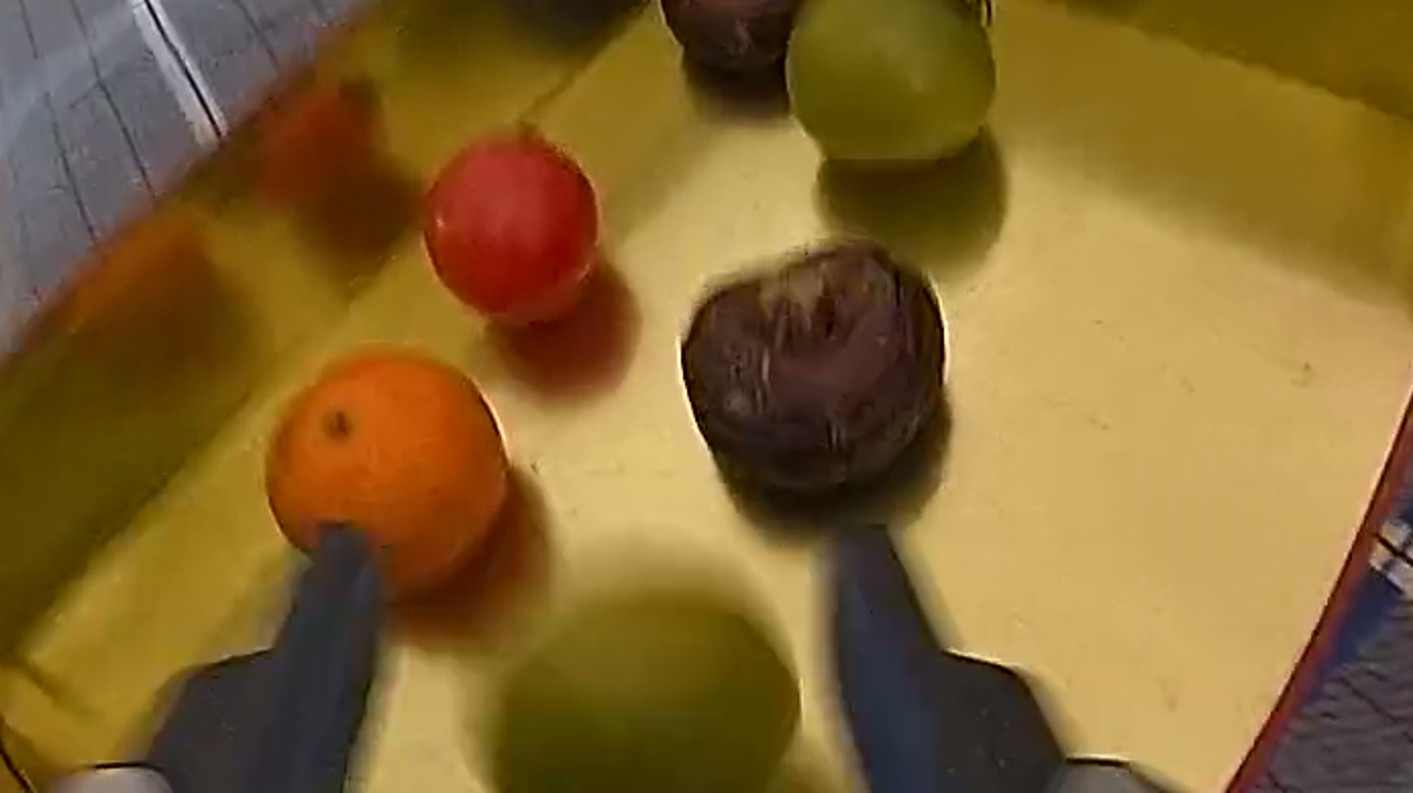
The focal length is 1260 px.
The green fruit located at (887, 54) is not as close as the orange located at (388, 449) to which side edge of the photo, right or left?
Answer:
left
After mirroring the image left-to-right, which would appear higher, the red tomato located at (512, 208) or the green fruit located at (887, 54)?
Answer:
the green fruit
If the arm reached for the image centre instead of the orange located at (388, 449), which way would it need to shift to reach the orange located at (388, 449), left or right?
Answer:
left
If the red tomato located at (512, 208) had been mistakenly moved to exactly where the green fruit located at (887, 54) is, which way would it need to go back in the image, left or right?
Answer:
left
